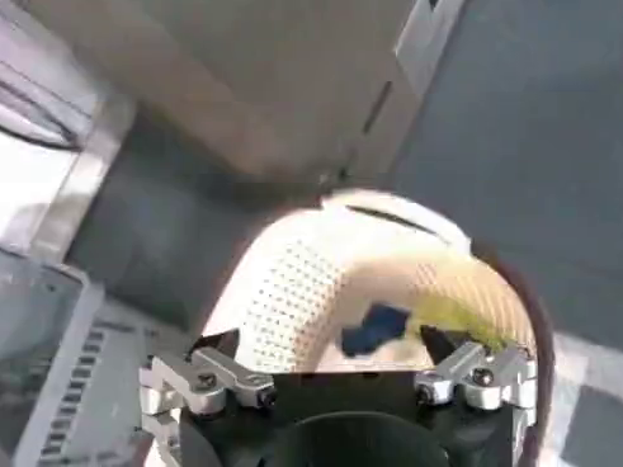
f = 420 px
Point (x=367, y=32) appears at a camera distance of 0.503 m.
Of point (x=119, y=314) and point (x=445, y=300), the more remote from the camera is point (x=119, y=314).
distance from point (x=119, y=314) to point (x=445, y=300) is roughly 0.433 m
